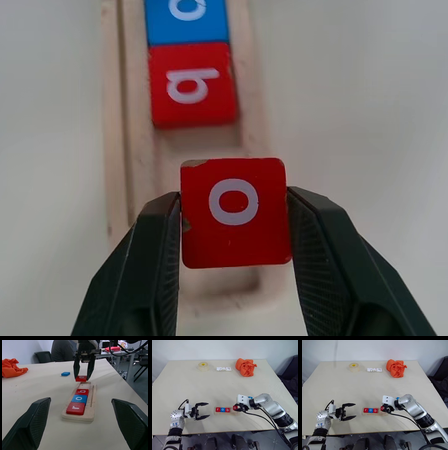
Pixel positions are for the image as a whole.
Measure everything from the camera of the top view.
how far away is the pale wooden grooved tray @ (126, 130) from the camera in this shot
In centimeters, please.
12.0 centimeters

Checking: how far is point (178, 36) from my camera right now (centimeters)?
12.4 centimeters

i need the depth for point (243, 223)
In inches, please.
3.7 inches

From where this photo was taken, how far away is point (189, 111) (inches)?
4.6 inches

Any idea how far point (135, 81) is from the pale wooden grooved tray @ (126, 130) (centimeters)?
1.9 centimeters

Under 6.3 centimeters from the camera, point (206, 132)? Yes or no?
No

